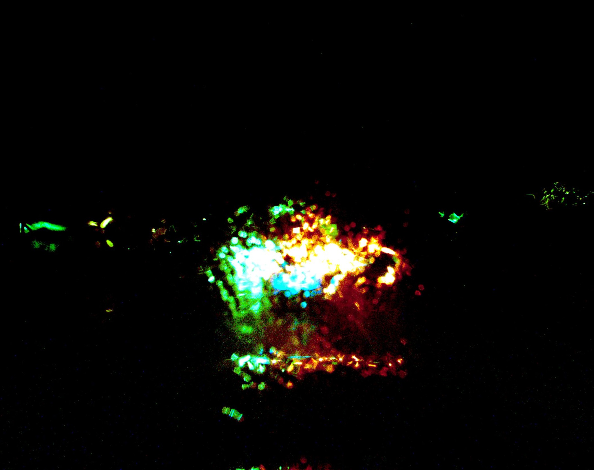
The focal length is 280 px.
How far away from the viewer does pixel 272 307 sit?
765 cm

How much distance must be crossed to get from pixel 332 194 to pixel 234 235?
68.4 ft

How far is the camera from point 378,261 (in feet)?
38.5

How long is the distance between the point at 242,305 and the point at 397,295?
4972 millimetres

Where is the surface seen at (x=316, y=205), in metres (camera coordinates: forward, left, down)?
(52.31, -3.79, -5.39)

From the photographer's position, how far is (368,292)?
9.46 metres

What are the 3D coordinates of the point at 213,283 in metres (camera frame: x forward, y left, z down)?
(13.21, 3.95, 2.29)

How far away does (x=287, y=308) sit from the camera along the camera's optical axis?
7.65m

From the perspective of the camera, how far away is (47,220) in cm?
2811

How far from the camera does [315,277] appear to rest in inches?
306

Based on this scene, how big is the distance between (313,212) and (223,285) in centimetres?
4142

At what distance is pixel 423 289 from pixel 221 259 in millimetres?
26145

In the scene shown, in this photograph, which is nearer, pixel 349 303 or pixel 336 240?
pixel 349 303

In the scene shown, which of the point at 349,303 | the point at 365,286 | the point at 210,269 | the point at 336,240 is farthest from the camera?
the point at 336,240

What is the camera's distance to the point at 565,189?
16590 mm

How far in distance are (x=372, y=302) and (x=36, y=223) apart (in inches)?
1263

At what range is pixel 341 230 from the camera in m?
48.3

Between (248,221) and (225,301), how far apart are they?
32.6 feet

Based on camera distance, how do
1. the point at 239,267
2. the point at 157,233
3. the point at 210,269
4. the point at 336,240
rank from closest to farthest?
the point at 157,233
the point at 210,269
the point at 239,267
the point at 336,240

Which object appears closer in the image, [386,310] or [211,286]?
[386,310]

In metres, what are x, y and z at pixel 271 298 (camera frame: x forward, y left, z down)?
(7.71, 0.69, 1.74)

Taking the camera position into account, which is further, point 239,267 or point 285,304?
point 239,267

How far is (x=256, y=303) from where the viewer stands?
7876 mm
